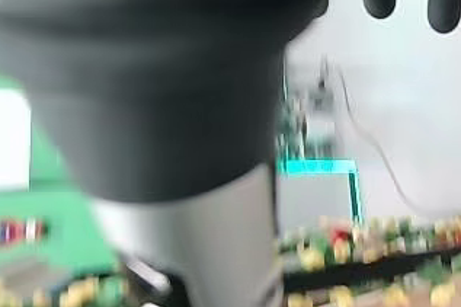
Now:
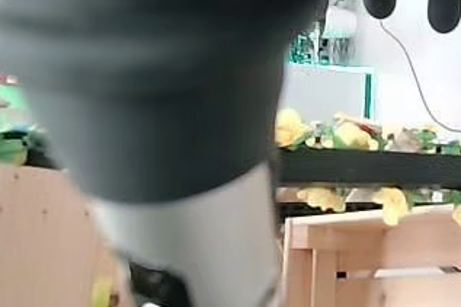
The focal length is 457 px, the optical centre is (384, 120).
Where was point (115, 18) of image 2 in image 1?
on the gripper
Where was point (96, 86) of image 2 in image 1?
on the gripper
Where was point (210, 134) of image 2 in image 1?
on the gripper
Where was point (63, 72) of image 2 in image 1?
on the gripper
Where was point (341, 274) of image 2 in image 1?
out of view
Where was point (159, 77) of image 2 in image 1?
on the gripper
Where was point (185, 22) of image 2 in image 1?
on the gripper
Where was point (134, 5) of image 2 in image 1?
on the gripper
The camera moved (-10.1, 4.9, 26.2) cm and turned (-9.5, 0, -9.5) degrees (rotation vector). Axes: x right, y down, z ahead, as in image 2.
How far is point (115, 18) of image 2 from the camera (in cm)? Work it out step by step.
Same point in image 1: it moves with the camera, so can't triangulate
Estimated depth ≈ 5.6 cm
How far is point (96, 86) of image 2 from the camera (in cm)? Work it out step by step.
Same point in image 1: it moves with the camera, so can't triangulate
Estimated depth ≈ 6.2 cm
